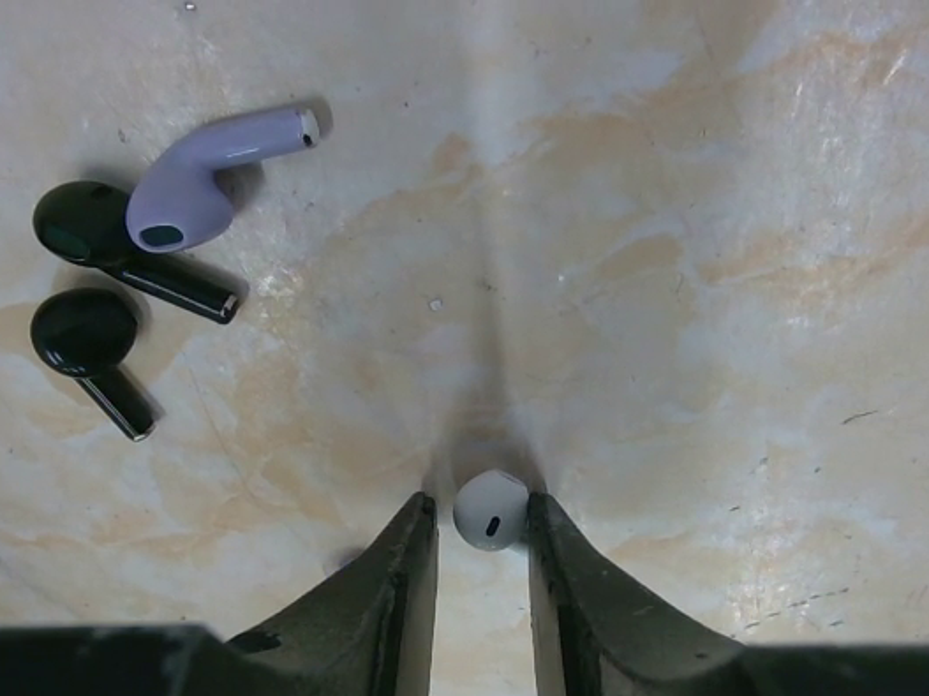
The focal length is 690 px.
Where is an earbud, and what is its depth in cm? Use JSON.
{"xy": [178, 210], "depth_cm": 10.1}
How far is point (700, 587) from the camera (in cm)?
16.3
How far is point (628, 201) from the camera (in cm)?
11.0
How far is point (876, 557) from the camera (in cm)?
15.4
